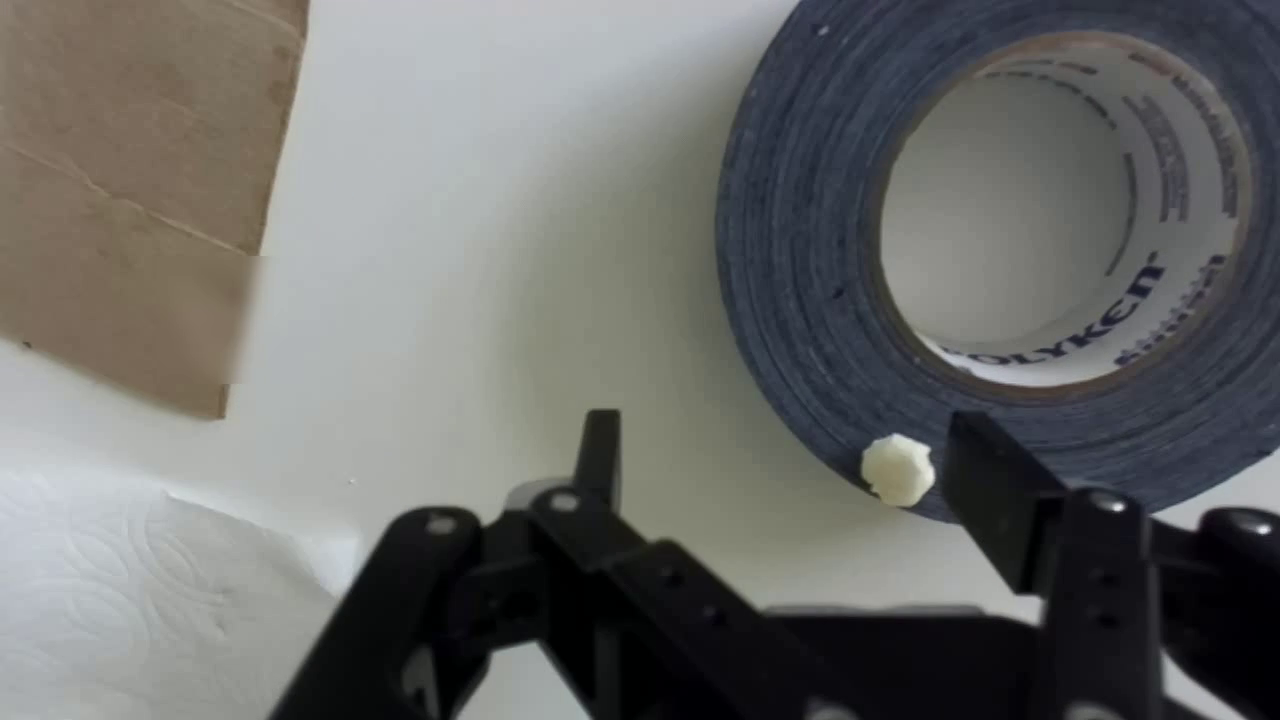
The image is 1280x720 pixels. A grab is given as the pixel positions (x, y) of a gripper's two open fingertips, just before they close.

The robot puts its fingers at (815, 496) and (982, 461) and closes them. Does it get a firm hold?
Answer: Yes

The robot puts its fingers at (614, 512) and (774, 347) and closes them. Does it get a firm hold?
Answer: No

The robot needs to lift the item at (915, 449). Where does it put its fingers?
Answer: [[827, 498], [966, 428]]

